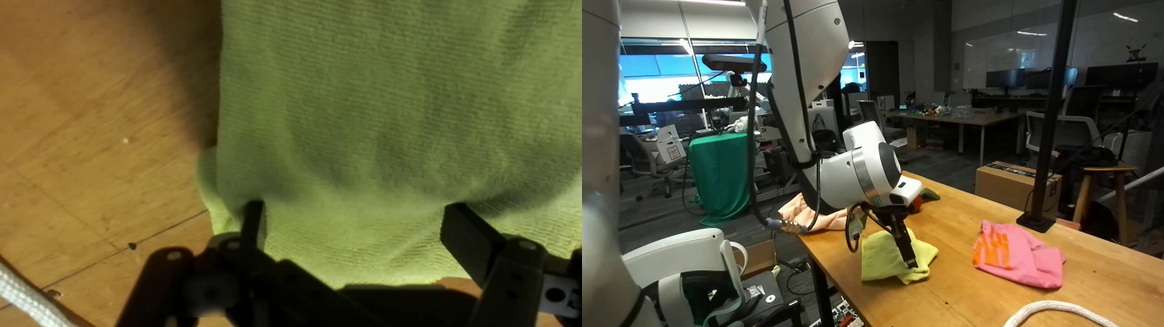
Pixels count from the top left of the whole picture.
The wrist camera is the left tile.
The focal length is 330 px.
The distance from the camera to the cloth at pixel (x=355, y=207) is 153 millimetres.
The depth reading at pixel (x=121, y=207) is 186 millimetres.
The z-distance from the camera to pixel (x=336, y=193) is 147 millimetres.
